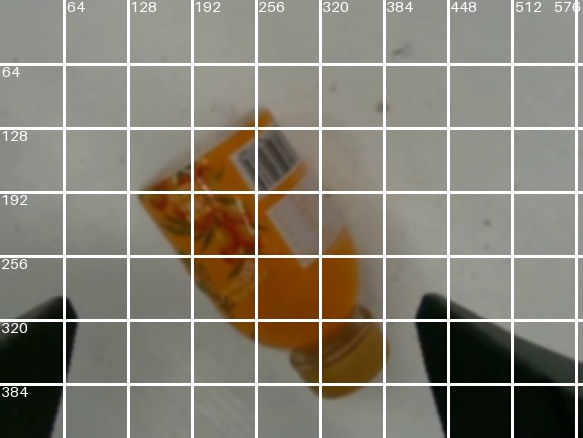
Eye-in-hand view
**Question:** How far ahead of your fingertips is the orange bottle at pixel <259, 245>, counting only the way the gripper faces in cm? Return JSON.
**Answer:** {"answer_cm": 5}

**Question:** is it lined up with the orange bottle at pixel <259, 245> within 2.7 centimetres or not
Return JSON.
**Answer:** {"answer": false}

